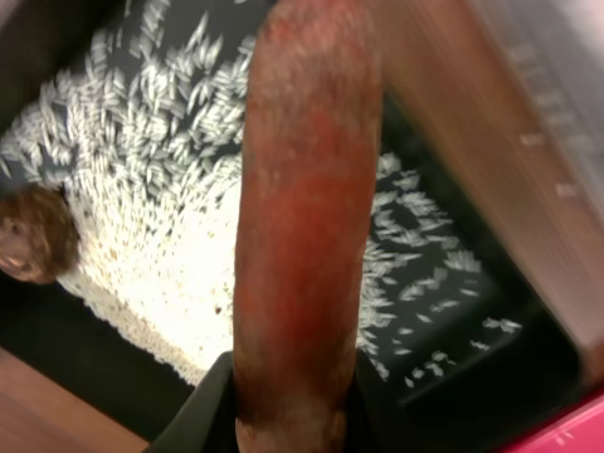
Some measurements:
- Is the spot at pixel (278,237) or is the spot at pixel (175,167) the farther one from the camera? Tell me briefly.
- The spot at pixel (175,167), by depth.
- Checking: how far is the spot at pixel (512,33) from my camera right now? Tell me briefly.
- Somewhere near 16.4 centimetres.
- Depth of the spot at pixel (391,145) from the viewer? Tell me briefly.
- Depth: 18.1 centimetres.
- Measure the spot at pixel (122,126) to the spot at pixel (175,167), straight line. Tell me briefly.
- approx 2.7 centimetres
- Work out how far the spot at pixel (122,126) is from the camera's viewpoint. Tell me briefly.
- Roughly 17.2 centimetres from the viewpoint.
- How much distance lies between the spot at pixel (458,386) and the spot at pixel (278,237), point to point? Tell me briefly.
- I'd say 21.2 centimetres.
